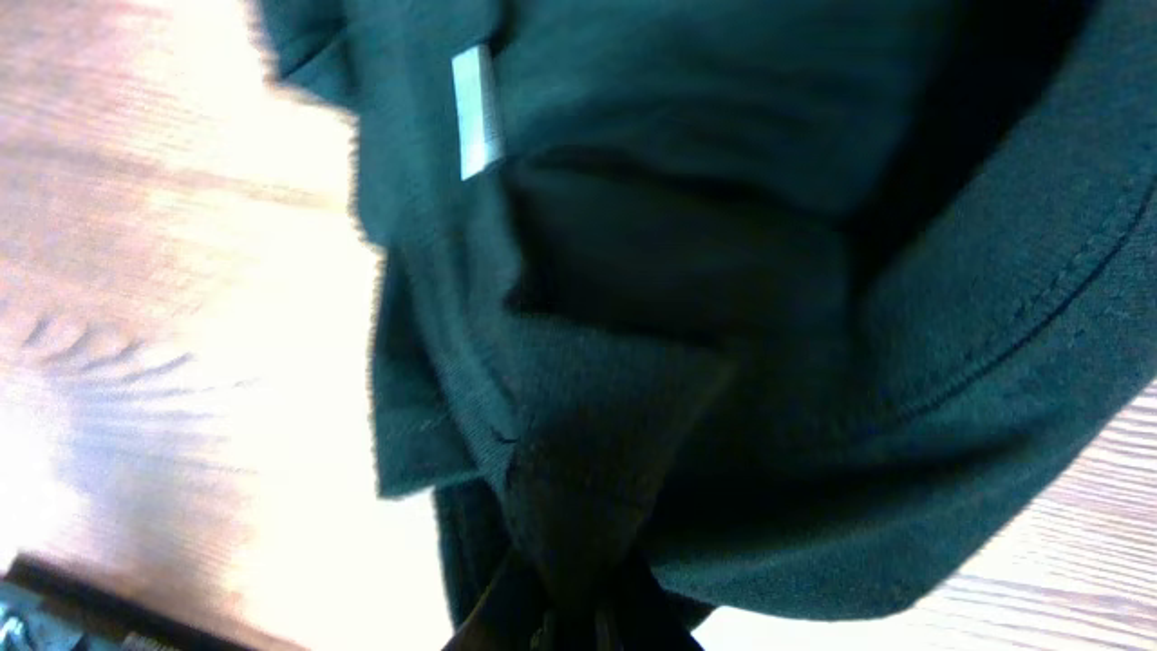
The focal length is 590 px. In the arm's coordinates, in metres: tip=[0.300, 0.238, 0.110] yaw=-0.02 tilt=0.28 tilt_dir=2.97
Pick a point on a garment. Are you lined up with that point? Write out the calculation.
Garment: pixel (765, 340)
Spot straight below the gripper: (669, 298)
Error right in the image ≈ 0.031 m
Error up in the image ≈ 0.003 m
Image right, in the arm's axes = (cos(yaw), sin(yaw)) = (cos(-0.02), sin(-0.02)) = (1.000, -0.020)
Image up, in the arm's axes = (-sin(yaw), cos(yaw)) = (0.020, 1.000)
Move = error right × image right + error up × image up = 0.031 × (1.000, -0.020) + 0.003 × (0.020, 1.000) = (0.031, 0.002) m
Target = tip + move = (0.300, 0.238) + (0.031, 0.002) = (0.331, 0.240) m
Distance to move = √(0.031² + 0.002²) = 0.031 m
Lined up (within 0.02 m)? 0.031 ≥ 0.02, so no
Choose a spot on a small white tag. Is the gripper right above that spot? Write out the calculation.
Small white tag: pixel (479, 136)
Spot straight below the gripper: (669, 298)
Error right in the image ≈ -0.062 m
Error up in the image ≈ 0.052 m
Image right, in the arm's axes = (cos(yaw), sin(yaw)) = (cos(-0.02), sin(-0.02)) = (1.000, -0.020)
Image up, in the arm's axes = (-sin(yaw), cos(yaw)) = (0.020, 1.000)
Move = error right × image right + error up × image up = -0.062 × (1.000, -0.020) + 0.052 × (0.020, 1.000) = (-0.061, 0.053) m
Target = tip + move = (0.300, 0.238) + (-0.061, 0.053) = (0.239, 0.291) m
Distance to move = √((-0.061)² + 0.053²) = 0.081 m
Lined up (within 0.02 m)? 0.081 ≥ 0.02, so no
